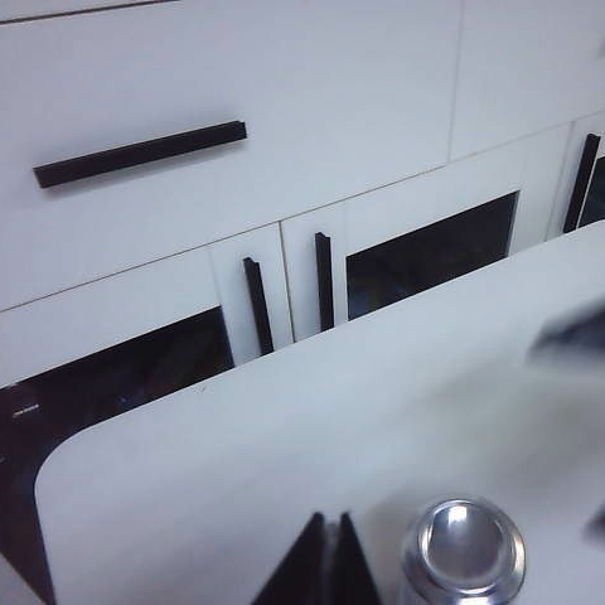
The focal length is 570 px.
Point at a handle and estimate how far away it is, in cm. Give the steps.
Location: (66, 170)
Opposite edges: (36, 178), (245, 127)
Apparent span = √((245 − 36)² + (178 − 127)²) = 215 px
Actual span ≈ 14.5 cm
Depth = focal length × actual span / apparent span = 570 × 14.5 / 215 = 38.4 cm
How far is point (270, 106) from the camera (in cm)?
44.7
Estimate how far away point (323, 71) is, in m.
0.460
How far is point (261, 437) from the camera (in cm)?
48.3
